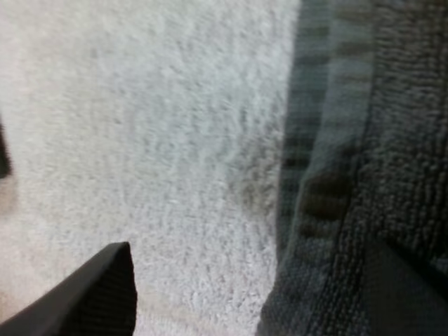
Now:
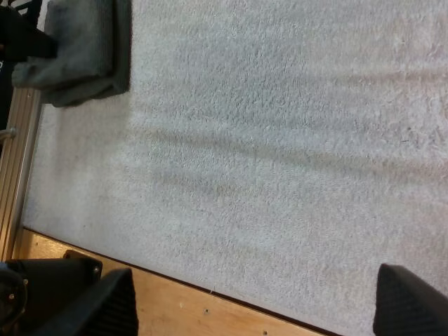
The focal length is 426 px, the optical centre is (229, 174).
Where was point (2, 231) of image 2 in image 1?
out of view
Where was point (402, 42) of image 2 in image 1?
out of view
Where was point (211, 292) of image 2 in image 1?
out of view
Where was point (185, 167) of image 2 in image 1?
out of view
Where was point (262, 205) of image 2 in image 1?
out of view
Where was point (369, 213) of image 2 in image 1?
out of view
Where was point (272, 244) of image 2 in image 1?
out of view
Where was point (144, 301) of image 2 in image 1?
out of view
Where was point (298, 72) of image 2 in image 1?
hidden
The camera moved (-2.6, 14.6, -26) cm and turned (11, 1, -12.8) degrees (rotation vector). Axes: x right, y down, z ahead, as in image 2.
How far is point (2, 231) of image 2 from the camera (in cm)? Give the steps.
Match in image 1: out of view, so can't triangulate
Depth by eye ≈ 66.7 cm
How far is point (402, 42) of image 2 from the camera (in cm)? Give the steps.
Match in image 1: out of view, so can't triangulate
Depth by eye ≈ 32.2 cm
